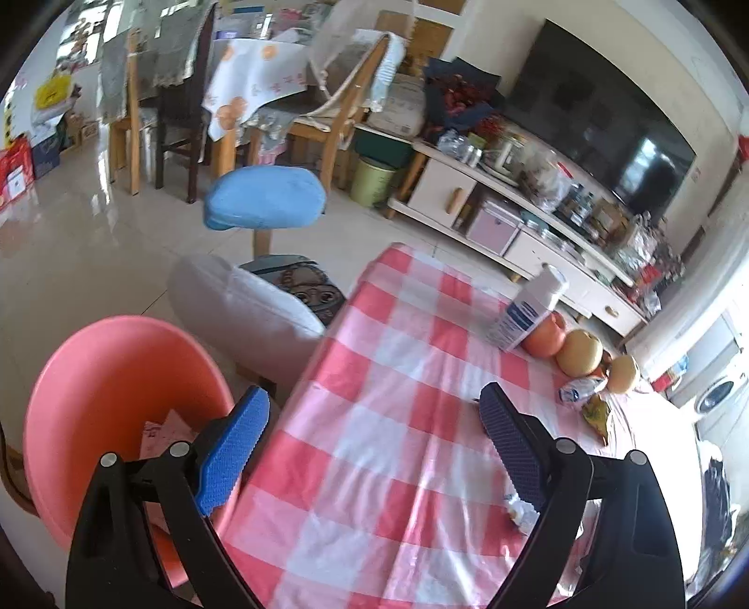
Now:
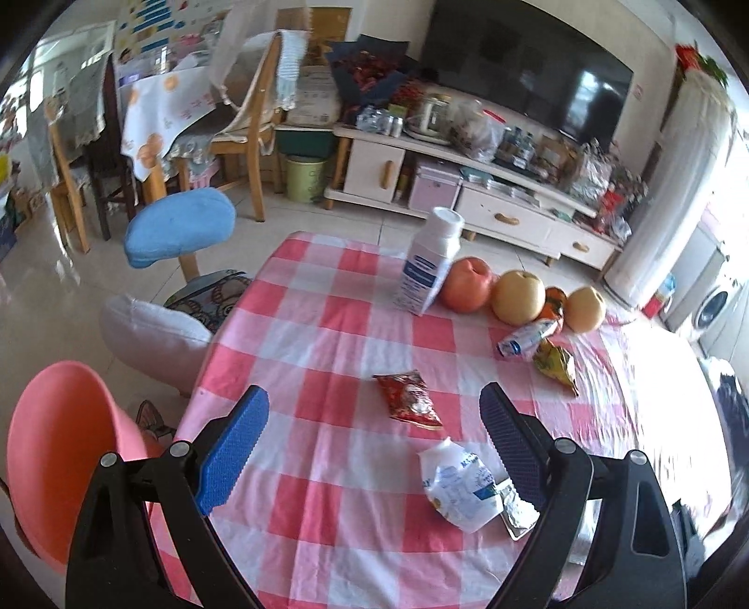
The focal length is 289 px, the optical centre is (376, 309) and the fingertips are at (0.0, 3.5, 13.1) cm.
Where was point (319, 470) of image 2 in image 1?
[426, 477]
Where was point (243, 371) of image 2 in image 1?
[359, 373]
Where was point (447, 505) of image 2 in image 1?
[521, 516]
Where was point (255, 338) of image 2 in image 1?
[370, 342]
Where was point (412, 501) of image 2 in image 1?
[493, 512]
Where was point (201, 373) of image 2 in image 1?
[311, 365]
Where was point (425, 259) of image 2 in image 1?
[530, 307]
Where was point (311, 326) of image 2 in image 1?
[422, 341]
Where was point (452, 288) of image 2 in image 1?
[536, 334]
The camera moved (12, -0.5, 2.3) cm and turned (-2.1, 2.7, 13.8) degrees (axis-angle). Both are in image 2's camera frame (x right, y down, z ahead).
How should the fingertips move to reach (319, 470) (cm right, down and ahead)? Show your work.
In image 1: (426, 477)
Lens distortion: too large to triangulate
Depth ≈ 21.7 cm
Right of the camera ≈ -4.9 cm
Down from the camera ≈ 13.8 cm
Offset = (right, down, depth) - fingertips = (-4.9, 13.8, 21.7) - (0.0, 3.5, 13.1) = (-4.9, 10.3, 8.6) cm
Between the fingers? no
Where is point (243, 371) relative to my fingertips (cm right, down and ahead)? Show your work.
In image 1: (359, 373)
Lens distortion: too large to triangulate
Depth ≈ 26.8 cm
Right of the camera ≈ -13.6 cm
Down from the camera ≈ 6.3 cm
Offset = (right, down, depth) - fingertips = (-13.6, 6.3, 26.8) - (0.0, 3.5, 13.1) = (-13.6, 2.8, 13.7) cm
Between the fingers? no
